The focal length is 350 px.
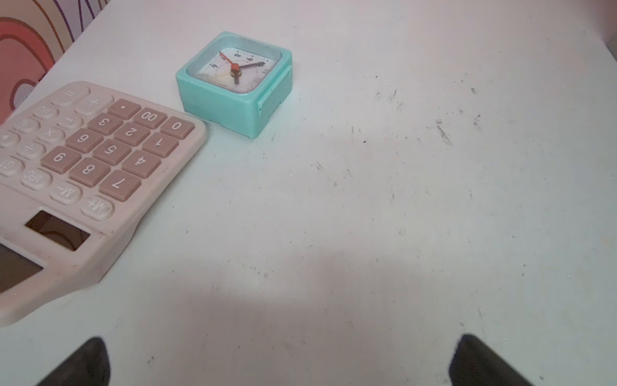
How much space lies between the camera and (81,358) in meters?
0.085

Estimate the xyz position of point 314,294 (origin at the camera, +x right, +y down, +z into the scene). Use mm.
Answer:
(2, 45, 176)

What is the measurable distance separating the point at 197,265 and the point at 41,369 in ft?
0.256

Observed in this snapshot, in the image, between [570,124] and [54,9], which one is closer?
[570,124]

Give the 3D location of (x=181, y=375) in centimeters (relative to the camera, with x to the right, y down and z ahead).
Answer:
(-5.6, 7.4, 15.5)

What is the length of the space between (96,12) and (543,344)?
506 mm

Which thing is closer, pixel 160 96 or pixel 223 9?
pixel 160 96

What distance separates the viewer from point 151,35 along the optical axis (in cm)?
29.3

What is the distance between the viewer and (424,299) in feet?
0.583

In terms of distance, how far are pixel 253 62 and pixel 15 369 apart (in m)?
0.202

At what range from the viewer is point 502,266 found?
189mm

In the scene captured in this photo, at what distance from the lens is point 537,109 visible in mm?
253

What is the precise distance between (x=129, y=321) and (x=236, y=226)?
0.219 feet

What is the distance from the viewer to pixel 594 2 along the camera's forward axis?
335mm

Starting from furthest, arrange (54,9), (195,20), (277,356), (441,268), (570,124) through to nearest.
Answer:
(54,9)
(195,20)
(570,124)
(441,268)
(277,356)

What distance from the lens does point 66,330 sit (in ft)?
0.529

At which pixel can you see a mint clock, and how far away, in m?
(235, 81), 0.220 m

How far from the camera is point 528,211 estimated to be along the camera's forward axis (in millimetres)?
207

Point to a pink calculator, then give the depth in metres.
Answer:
(20, 200), 0.166 metres
